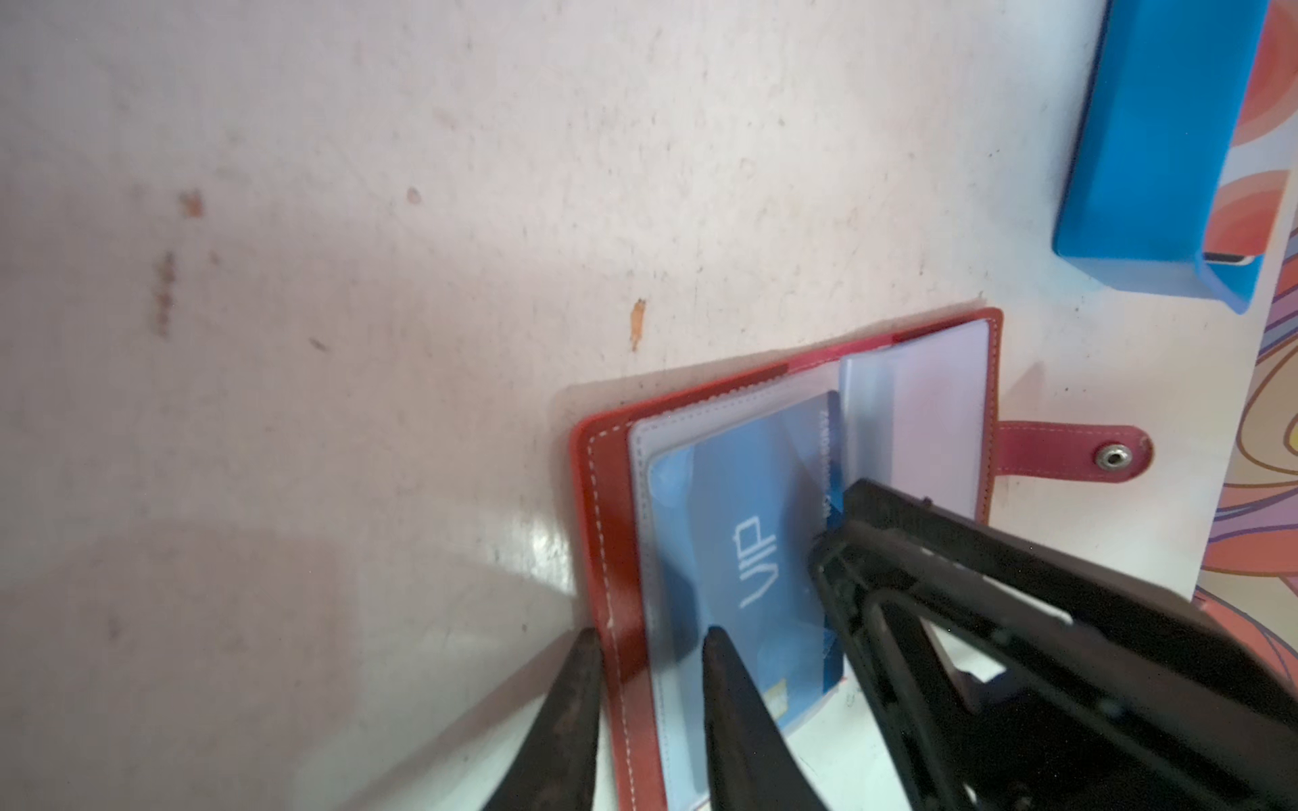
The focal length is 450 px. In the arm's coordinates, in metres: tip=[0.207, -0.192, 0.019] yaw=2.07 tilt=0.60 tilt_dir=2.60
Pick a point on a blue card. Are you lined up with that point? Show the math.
Blue card: pixel (746, 491)
Spot straight below the gripper: (642, 651)
Offset right in the picture ≈ 0.027 m
Offset up in the picture ≈ 0.029 m
Picture right, in the arm's axes = (cos(yaw), sin(yaw)) = (cos(2.07), sin(2.07)) = (-0.479, 0.878)
Picture up, in the arm's axes = (-sin(yaw), cos(yaw)) = (-0.878, -0.479)
Move = offset right × picture right + offset up × picture up = 0.027 × (-0.479, 0.878) + 0.029 × (-0.878, -0.479) = (-0.038, 0.010) m
Goal = tip + move = (0.207, -0.192) + (-0.038, 0.010) = (0.169, -0.182) m
Distance to move = √((-0.038)² + 0.010²) = 0.039 m
Lined up (within 0.02 m)? 0.039 ≥ 0.02, so no
